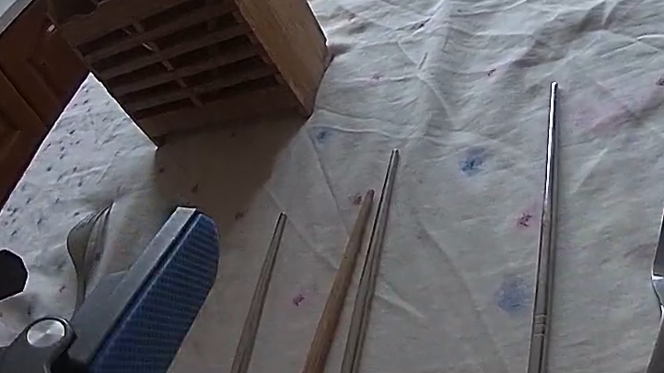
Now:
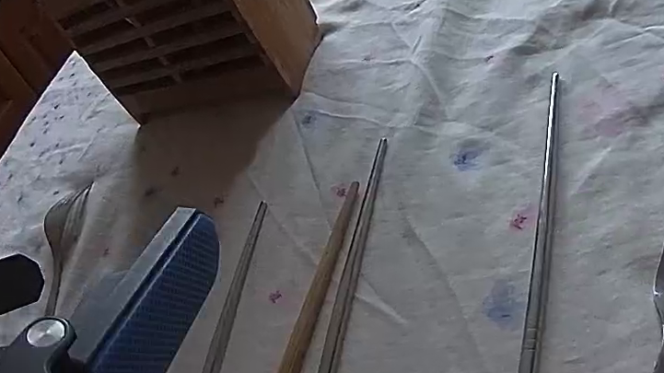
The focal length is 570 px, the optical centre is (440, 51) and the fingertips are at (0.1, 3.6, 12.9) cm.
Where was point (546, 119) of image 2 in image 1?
[546, 125]
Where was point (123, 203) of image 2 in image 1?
[144, 220]
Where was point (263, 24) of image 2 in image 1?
[277, 46]
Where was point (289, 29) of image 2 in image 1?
[301, 50]
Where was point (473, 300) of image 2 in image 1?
[485, 293]
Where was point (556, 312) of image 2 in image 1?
[562, 301]
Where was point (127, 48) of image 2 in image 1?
[145, 72]
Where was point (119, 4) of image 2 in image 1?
[137, 30]
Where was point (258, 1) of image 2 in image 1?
[271, 24]
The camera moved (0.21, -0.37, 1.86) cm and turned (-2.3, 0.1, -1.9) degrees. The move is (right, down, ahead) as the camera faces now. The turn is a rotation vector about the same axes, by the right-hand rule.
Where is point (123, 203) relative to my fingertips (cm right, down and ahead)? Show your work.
Same point in image 1: (144, 220)
Lens distortion: too large to triangulate
Depth by eye ≈ 29.5 cm
Right of the camera ≈ -19.0 cm
Down from the camera ≈ 9.1 cm
Offset = (right, down, depth) - fingertips = (-19.0, 9.1, 29.5) - (0.1, 3.6, 12.9) = (-19.1, 5.5, 16.6) cm
Between the fingers? no
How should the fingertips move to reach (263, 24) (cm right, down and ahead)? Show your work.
Same point in image 1: (277, 46)
Lens distortion: too large to triangulate
Depth by eye ≈ 30.0 cm
Right of the camera ≈ -9.7 cm
Down from the camera ≈ -1.5 cm
Offset = (right, down, depth) - fingertips = (-9.7, -1.5, 30.0) - (0.1, 3.6, 12.9) = (-9.8, -5.1, 17.1) cm
Between the fingers? no
